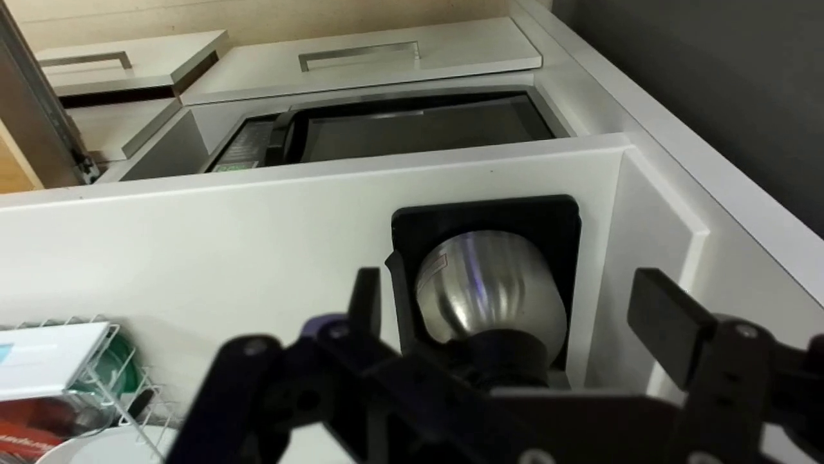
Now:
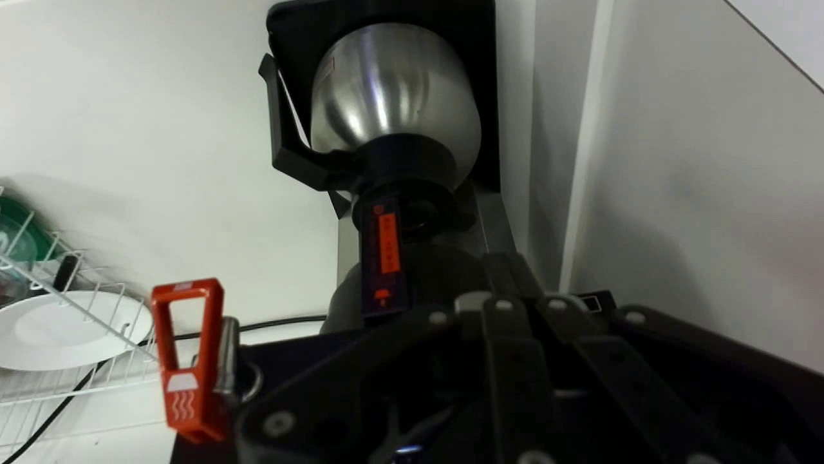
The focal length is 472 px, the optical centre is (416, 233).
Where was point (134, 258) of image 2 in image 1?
hidden
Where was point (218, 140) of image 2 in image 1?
[318, 302]
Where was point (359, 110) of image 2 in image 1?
[467, 306]
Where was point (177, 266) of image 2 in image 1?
hidden
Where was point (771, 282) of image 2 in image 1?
out of view
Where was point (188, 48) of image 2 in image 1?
[318, 232]
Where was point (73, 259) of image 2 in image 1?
[150, 393]
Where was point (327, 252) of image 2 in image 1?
hidden
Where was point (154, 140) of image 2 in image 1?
[264, 298]
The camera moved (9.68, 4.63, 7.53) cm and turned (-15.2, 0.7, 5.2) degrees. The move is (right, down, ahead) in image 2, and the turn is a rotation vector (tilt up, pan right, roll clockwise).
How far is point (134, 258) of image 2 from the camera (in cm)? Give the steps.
Same point in image 1: hidden, so can't triangulate
Depth ≈ 71.0 cm
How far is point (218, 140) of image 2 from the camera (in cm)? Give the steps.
Same point in image 1: (318, 302)
Lens distortion: small
Without the rotation = (318, 302) rotated by (15.2, -0.7, -5.2) degrees = (313, 185)
Shift in x = 313 − 218 = 95 px
Pixels from centre = 313 − 416 = -103 px
Depth = (focal length × move right − pixels from centre × move ahead) / shift = (472 × 9.68 − (-103) × 7.53) / 95 = (4568.96 − (-775.59)) / 95 = 5344.55 / 95 = 56.3 cm
